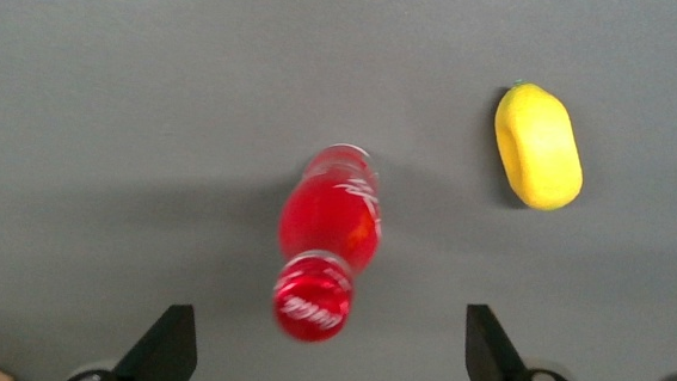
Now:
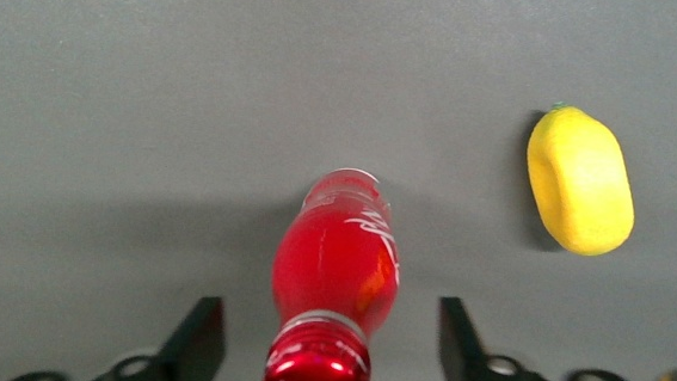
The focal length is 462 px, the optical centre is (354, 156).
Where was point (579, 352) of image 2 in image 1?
[546, 294]
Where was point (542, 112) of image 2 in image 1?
[506, 89]
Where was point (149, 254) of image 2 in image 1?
[173, 225]
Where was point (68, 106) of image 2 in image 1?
[95, 100]
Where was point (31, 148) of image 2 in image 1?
[66, 138]
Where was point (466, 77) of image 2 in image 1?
[439, 60]
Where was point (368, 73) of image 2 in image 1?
[354, 60]
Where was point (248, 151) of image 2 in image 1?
[253, 132]
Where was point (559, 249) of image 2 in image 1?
[523, 206]
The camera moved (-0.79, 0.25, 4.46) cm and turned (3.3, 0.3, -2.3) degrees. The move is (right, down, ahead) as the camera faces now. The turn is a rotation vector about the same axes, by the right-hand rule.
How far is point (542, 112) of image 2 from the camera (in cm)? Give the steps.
In image 1: (506, 89)
Lens distortion: small
Without the rotation = (506, 89) rotated by (-3.3, -0.3, 2.3) degrees = (504, 122)
Disparity in x = 504 - 542 = -38 px
Pixels from centre = 504 - 354 = 150 px
Depth = (focal length · move right - pixels from centre · move ahead) / disparity = (462 · (-0.79) - 150 · 4.46) / (-38) = (-364.98 - 669) / (-38) = -1033.98 / (-38) = 27.2 cm
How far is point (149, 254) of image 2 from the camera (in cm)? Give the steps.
In image 1: (173, 225)
Lens distortion: small
Without the rotation = (173, 225) rotated by (-3.3, -0.3, 2.3) degrees = (165, 245)
Disparity in x = 165 - 149 = 16 px
Pixels from centre = 165 - 354 = -189 px
Depth = (focal length · move right - pixels from centre · move ahead) / disparity = (462 · (-0.79) - (-189) · 4.46) / 16 = (-364.98 - (-842.94)) / 16 = 477.96 / 16 = 29.9 cm
